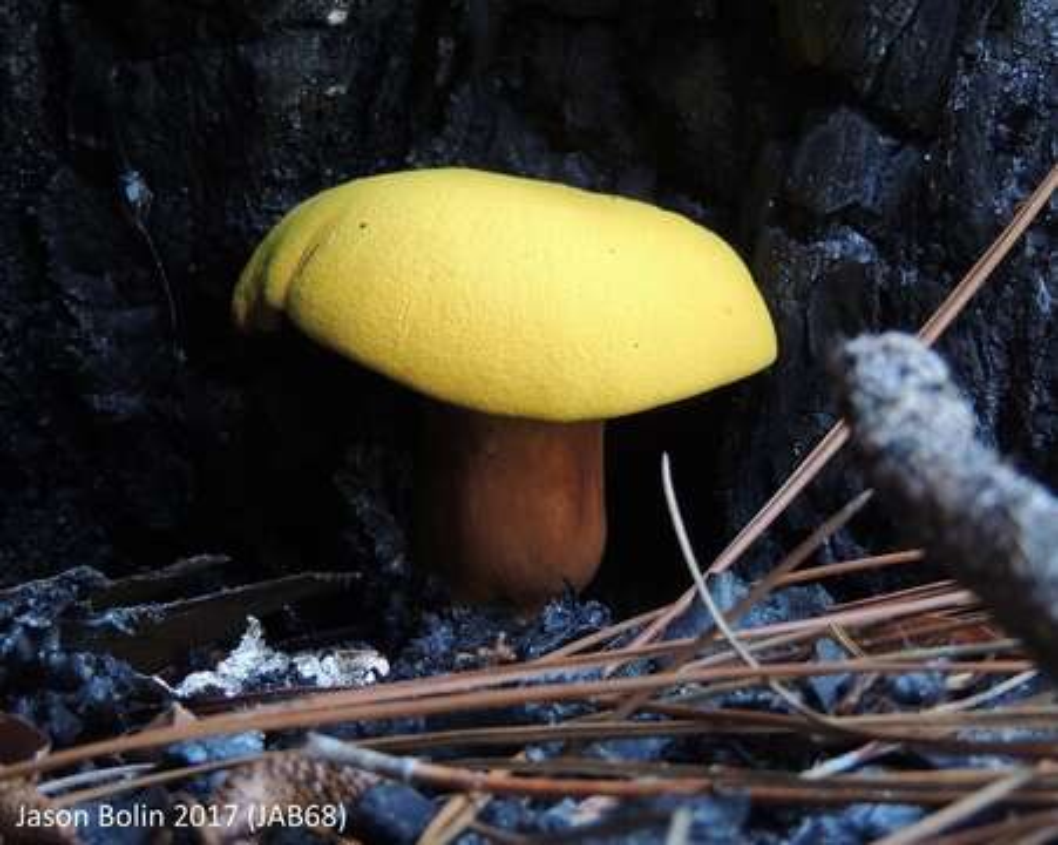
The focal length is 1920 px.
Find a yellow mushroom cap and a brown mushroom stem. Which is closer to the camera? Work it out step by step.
Yellow mushroom cap: at (510, 292), depth ~ 20.2 cm
Brown mushroom stem: at (510, 503), depth ~ 23.2 cm
Comparison: 20.2 < 23.2
Closer to the camera: yellow mushroom cap
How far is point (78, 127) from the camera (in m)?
0.239
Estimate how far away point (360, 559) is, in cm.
24.2
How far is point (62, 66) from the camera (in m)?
0.236
